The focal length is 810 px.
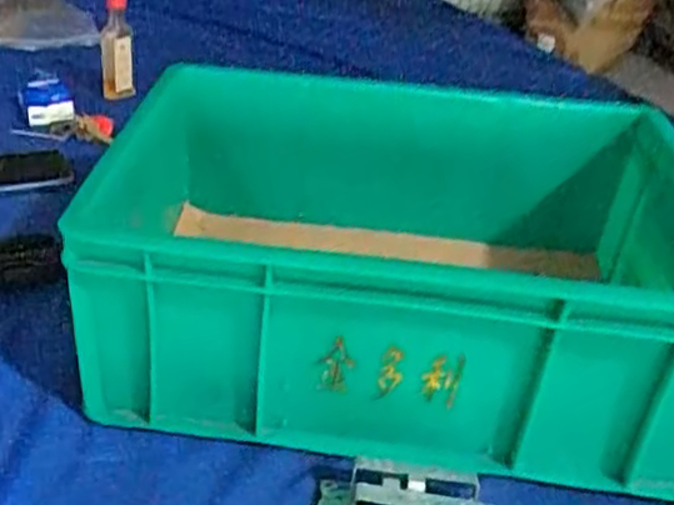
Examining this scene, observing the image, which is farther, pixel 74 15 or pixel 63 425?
pixel 74 15

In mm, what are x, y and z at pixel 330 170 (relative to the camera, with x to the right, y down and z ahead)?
(-6, -72, 721)

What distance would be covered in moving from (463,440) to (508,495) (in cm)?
4.1

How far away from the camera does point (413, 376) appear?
0.482 m

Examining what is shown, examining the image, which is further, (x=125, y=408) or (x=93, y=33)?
(x=93, y=33)

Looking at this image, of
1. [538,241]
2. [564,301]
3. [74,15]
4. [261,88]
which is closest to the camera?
[564,301]

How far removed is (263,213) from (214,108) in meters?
0.132

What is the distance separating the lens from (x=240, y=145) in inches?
27.24

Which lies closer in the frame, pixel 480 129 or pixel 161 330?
pixel 161 330

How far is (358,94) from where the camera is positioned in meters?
0.650

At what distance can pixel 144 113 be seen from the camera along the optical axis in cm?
61.3

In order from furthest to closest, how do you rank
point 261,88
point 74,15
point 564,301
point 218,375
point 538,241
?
point 74,15 > point 538,241 > point 261,88 > point 218,375 > point 564,301

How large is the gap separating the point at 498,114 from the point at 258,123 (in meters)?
0.195

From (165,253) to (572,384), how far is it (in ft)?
0.804

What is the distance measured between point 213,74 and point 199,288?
0.254 metres

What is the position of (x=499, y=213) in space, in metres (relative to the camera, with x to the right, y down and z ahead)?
(0.143, -0.035, 0.742)

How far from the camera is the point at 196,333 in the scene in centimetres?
46.9

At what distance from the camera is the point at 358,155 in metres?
0.707

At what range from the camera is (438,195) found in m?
0.736

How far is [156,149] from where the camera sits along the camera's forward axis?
2.122 feet

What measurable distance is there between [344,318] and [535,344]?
109mm

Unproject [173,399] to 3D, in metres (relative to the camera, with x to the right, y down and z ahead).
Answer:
(-0.103, 0.093, 0.499)

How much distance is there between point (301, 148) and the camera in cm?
69.6
